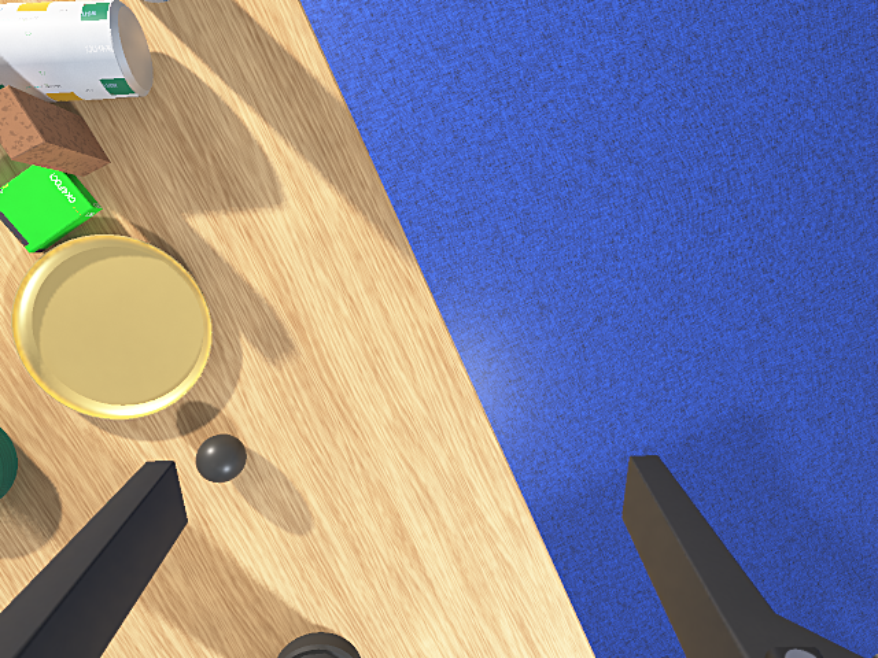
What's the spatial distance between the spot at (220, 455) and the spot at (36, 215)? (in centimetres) about 24.6 cm
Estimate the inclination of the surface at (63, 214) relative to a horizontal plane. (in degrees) about 0°
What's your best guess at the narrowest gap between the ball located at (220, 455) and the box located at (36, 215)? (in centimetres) about 21.0 cm
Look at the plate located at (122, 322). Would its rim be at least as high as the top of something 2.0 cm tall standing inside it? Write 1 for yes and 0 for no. 0
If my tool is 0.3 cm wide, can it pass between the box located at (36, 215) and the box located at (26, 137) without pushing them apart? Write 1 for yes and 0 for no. 1
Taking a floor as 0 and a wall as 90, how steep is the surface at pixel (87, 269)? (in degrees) about 0°
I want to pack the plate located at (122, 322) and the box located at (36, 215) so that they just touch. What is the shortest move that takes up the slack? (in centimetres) about 0.6 cm
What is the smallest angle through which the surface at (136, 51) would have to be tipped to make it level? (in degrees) about 90°
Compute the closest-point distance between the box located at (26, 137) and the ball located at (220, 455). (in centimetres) about 24.5 cm
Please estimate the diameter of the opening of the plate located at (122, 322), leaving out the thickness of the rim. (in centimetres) about 15.9 cm
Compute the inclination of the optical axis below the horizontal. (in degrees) about 79°
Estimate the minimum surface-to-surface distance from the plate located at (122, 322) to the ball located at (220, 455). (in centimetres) about 4.2 cm
